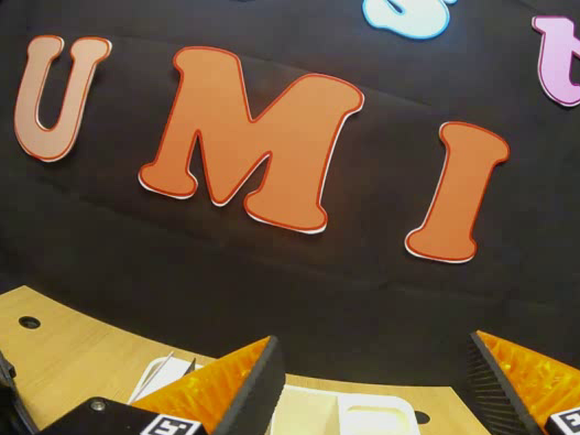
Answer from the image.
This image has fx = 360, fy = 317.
How far does point <427, 139> lie from the point of view of this shot in cm?
Answer: 57.5 centimeters
which one is more distant point <149, 40> or point <87, 295>
Answer: point <87, 295>
Looking at this photo, what's the depth of point <374, 295> in cm?
Answer: 64.6 centimeters
Give an estimate of the distance between point <556, 47> and point <87, 295>. Give it in cm.
Answer: 122.2 centimeters
